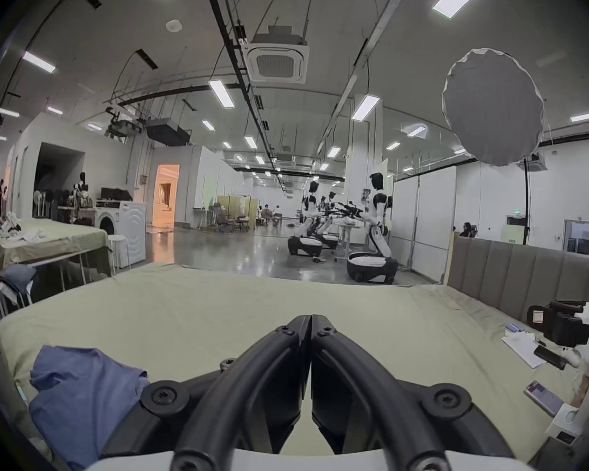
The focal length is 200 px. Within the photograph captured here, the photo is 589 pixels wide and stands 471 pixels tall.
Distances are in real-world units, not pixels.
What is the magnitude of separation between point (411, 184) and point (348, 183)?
9.556 ft

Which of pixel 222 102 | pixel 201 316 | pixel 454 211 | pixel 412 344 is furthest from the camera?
pixel 222 102

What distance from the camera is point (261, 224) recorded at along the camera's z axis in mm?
7944

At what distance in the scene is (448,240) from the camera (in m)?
2.260

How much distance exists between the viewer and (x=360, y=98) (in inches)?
212.75

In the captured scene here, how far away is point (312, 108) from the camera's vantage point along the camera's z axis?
6.408m

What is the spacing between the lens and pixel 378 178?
8.559 ft

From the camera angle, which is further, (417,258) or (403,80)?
(403,80)

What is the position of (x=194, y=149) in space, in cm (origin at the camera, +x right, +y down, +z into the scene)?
(-384.2, -321.4, 651.1)

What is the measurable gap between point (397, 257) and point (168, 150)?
8.510m

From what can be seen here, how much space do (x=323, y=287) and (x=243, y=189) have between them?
7708mm

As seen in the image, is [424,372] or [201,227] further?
[201,227]

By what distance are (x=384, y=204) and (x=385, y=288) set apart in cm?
167.5

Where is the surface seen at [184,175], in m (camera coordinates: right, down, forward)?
(-4.166, -2.218, 6.607)

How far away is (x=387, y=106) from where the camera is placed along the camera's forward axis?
18.996ft

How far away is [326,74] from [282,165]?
4.408 metres

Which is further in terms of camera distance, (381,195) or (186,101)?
(186,101)

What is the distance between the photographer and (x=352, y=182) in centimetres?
611.2

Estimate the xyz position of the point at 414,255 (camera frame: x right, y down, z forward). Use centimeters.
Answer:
(215.2, 37.9, 315.1)

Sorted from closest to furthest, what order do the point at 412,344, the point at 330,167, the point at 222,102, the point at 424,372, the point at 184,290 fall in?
the point at 424,372
the point at 412,344
the point at 184,290
the point at 222,102
the point at 330,167

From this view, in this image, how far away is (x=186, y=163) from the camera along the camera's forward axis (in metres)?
6.558

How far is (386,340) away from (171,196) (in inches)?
328.85

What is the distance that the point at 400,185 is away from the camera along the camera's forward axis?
3.780 m
